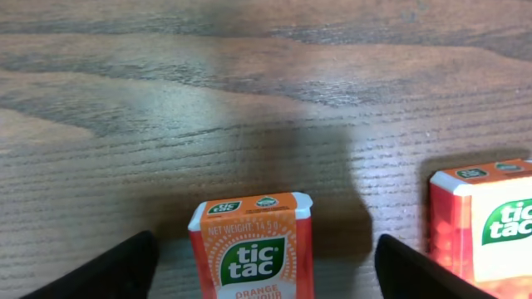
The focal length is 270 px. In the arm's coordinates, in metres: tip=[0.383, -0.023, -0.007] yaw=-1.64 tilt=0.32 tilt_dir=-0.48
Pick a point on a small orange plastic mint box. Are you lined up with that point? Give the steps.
Small orange plastic mint box: at (252, 244)
Going straight down, the gripper lands at: (260, 249)
Error right in the image ≈ -0.003 m
Error up in the image ≈ 0.009 m
Image right, in the arm's axes = (cos(yaw), sin(yaw)) = (cos(-1.64), sin(-1.64)) = (-0.069, -0.998)
Image up, in the arm's axes = (-sin(yaw), cos(yaw)) = (0.998, -0.069)
Move = error right * image right + error up * image up = -0.003 * (-0.069, -0.998) + 0.009 * (0.998, -0.069) = (0.009, 0.002) m
Goal = tip + move = (0.383, -0.023) + (0.009, 0.002) = (0.392, -0.021) m
Distance to move = sqrt(0.009^2 + 0.002^2) = 0.009 m
Lined up (within 0.02 m)? 0.009 < 0.02, so yes
